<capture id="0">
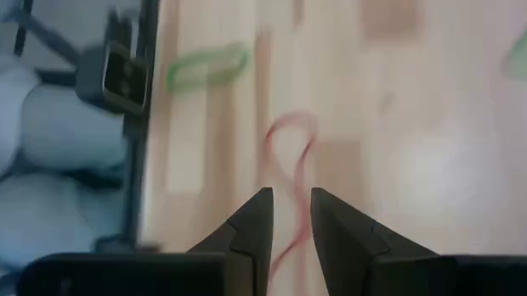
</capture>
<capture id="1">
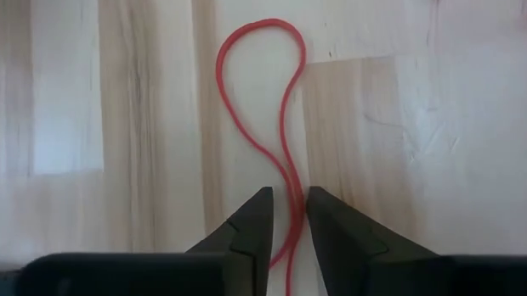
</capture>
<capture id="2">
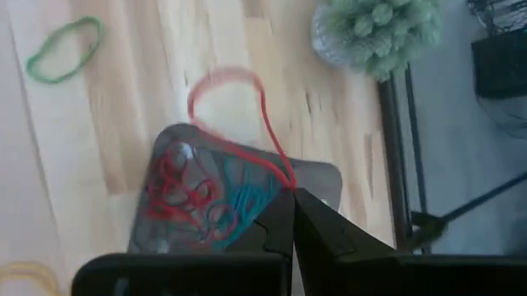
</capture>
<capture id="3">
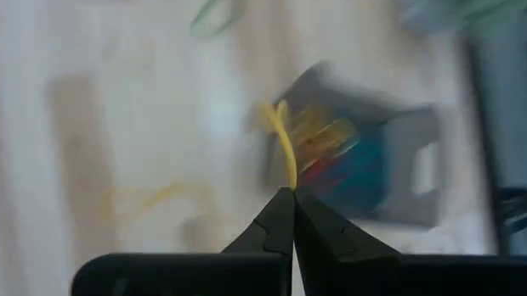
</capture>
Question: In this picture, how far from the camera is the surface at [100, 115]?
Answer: About 26.1 centimetres.

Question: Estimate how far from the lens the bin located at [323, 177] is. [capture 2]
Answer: About 30.7 centimetres.

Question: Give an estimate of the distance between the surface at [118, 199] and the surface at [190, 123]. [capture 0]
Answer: About 9.1 centimetres.

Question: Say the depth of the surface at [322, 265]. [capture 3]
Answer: About 6.8 centimetres.

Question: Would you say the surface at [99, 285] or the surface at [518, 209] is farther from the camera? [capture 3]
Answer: The surface at [518, 209].

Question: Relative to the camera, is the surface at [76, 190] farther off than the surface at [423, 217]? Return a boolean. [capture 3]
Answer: False

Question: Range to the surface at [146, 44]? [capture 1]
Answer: About 10.9 centimetres.

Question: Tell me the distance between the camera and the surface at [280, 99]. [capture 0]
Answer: About 22.4 centimetres.

